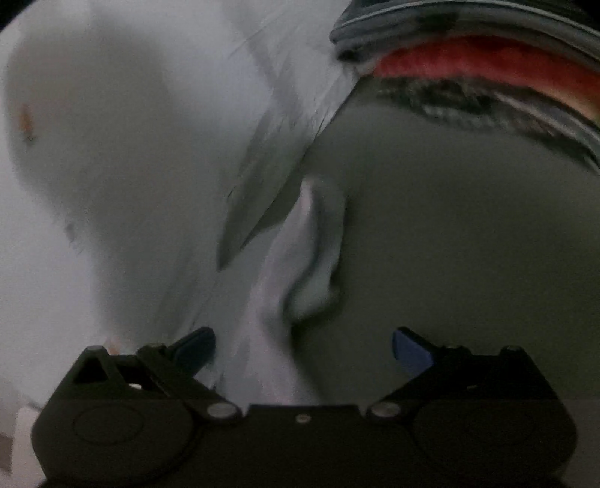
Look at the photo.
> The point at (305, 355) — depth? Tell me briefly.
Roughly 229 mm.
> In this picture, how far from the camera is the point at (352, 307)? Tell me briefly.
Its depth is about 204 mm.
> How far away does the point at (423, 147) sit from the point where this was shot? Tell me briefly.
Close to 194 mm.
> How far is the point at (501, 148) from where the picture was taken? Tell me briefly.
I'd estimate 134 mm.
